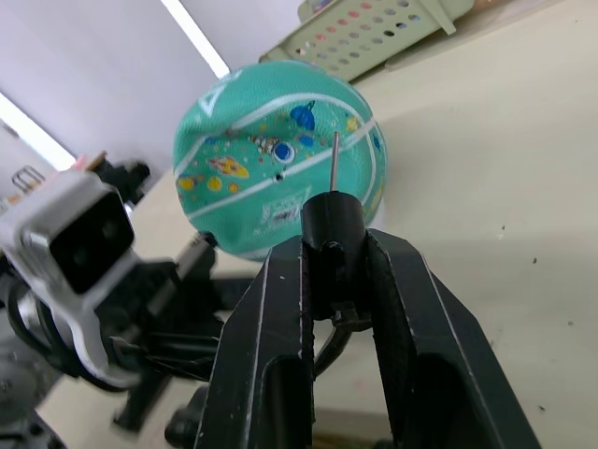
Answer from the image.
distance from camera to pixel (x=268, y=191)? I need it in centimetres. I'd say 28.6 cm.
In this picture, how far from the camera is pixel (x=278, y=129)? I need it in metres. Its depth is about 0.254 m.
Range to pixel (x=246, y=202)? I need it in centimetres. Looks like 29.5 cm.
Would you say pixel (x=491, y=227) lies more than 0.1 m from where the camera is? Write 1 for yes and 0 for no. 1
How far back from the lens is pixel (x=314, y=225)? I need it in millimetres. Somewhere near 94 mm.
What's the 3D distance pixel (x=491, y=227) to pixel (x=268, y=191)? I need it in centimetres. approx 16.0 cm
